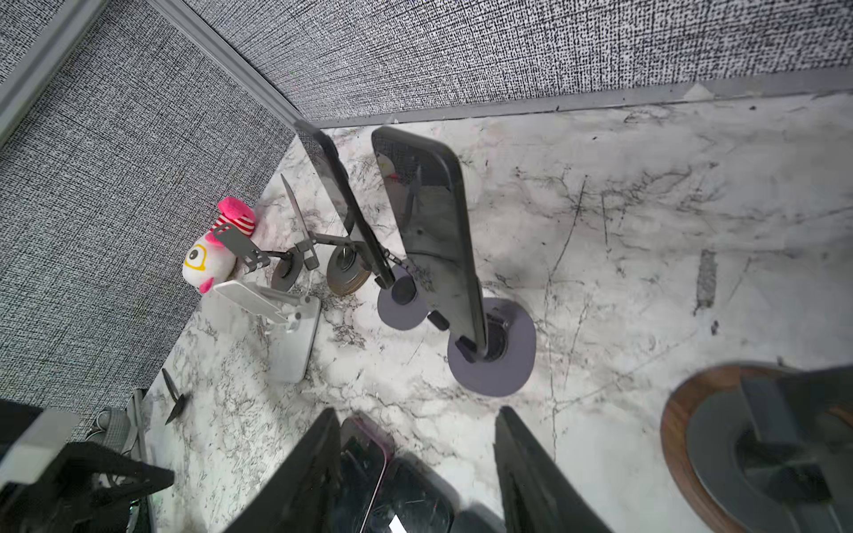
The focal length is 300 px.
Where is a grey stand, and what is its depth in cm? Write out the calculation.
Location: (496, 376)
Edge pixels: (464, 386), (528, 314)
Apparent span = √((528 - 464)² + (386 - 314)²) = 96 px
Actual span ≈ 8.4 cm
Depth = focal length · actual span / apparent span = 300 · 8.4 / 96 = 26.2 cm
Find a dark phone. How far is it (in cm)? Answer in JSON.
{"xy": [419, 165], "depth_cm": 14.2}
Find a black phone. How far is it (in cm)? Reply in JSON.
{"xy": [365, 454], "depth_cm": 28.9}
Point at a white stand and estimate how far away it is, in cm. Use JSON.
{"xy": [288, 309], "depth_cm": 40.9}
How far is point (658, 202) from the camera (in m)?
0.241
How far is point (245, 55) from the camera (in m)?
0.683
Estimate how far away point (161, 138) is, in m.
0.648
